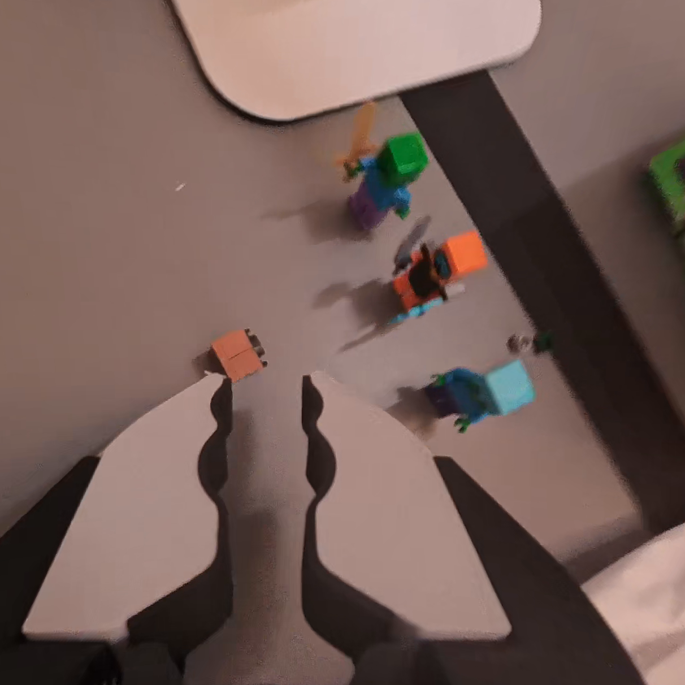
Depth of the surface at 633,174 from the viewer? 0.265 m
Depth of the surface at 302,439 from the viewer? 0.177 m
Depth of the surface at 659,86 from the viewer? 0.283 m
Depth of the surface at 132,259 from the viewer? 0.168 m
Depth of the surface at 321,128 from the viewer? 0.209 m
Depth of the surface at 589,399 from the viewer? 0.230 m
